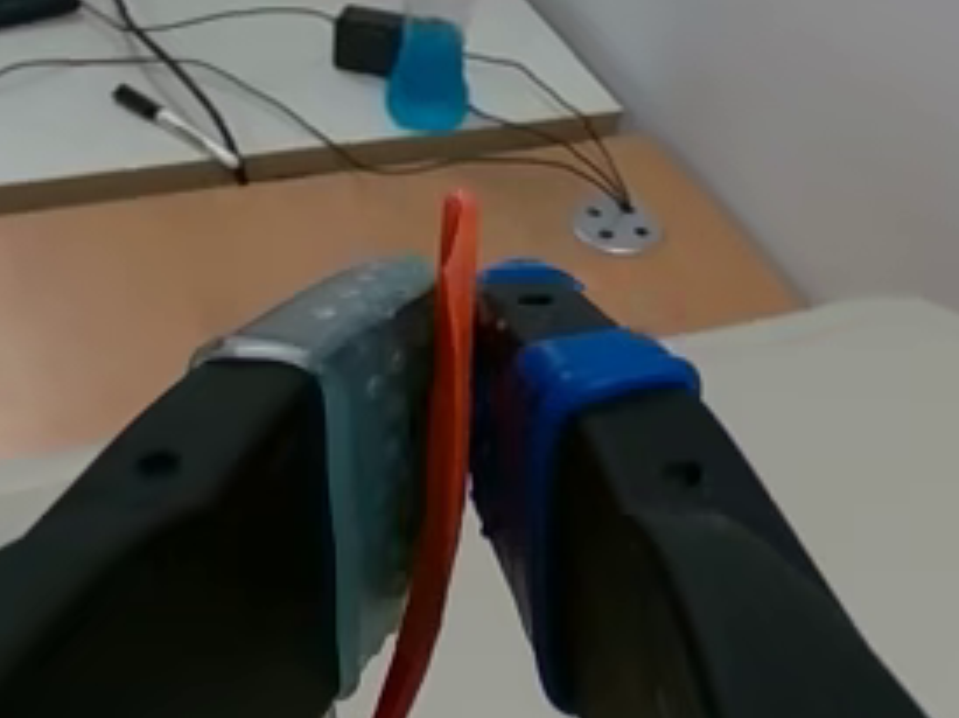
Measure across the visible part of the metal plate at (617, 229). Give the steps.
True span ~ 7.0 cm
Edge pixels: (575, 227), (663, 227)
Span in the image = 663 - 575 = 88 px
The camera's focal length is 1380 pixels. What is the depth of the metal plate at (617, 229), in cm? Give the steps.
Depth = focal length * true span / span in the image = 1380 * 7.0 / 88 = 109.8 cm
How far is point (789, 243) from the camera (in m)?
1.050
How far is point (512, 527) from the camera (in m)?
0.111
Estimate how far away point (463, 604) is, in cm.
51.0
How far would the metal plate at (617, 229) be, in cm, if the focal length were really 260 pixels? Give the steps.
Depth = focal length * true span / span in the image = 260 * 7.0 / 88 = 20.7 cm
